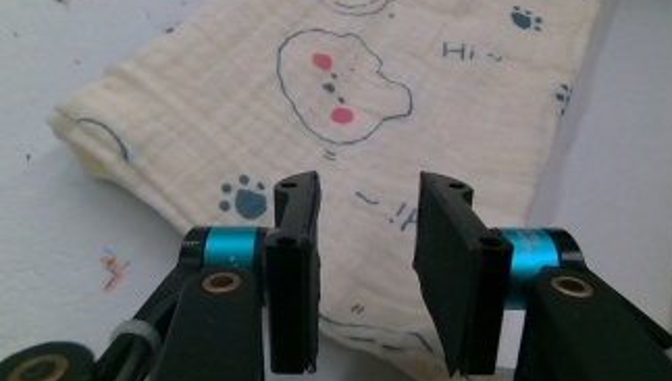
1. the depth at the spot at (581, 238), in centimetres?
15.3 centimetres
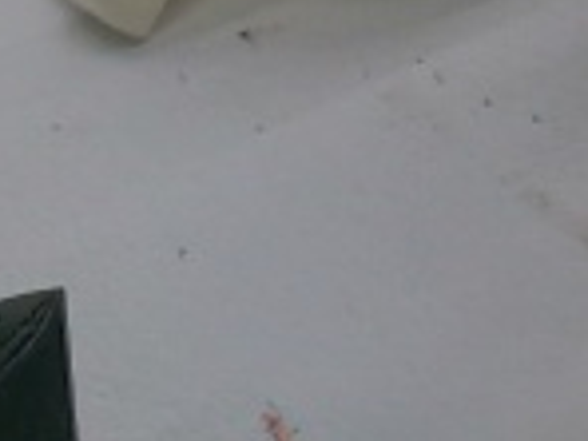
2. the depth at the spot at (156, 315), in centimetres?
18.8 centimetres
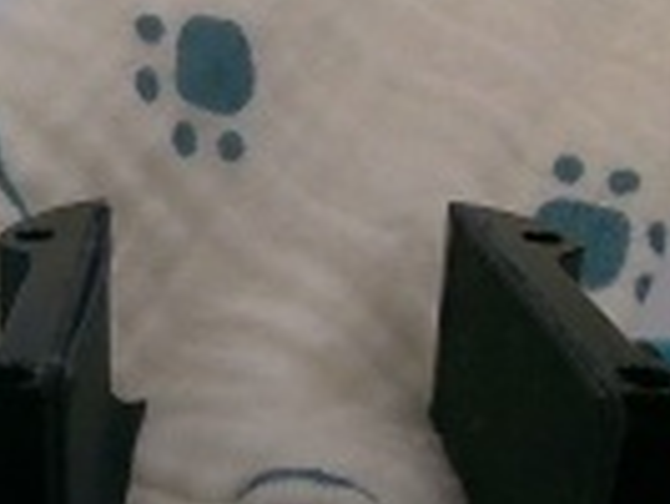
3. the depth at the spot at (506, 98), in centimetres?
13.7 centimetres
